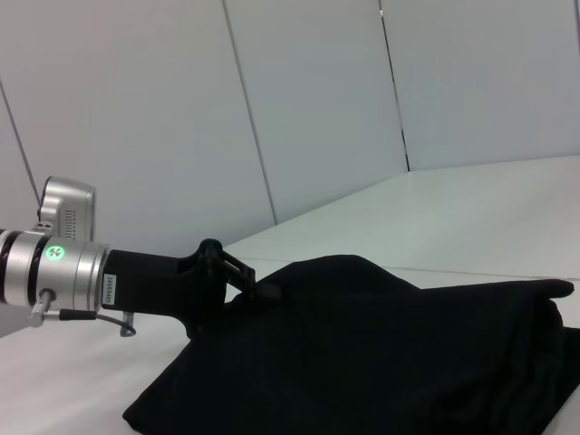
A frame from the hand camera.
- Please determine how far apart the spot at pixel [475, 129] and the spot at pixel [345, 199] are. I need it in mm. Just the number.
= 305
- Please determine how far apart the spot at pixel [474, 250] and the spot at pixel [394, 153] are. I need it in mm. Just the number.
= 660
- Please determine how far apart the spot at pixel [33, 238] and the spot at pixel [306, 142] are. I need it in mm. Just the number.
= 745
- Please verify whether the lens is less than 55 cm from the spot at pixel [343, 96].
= no
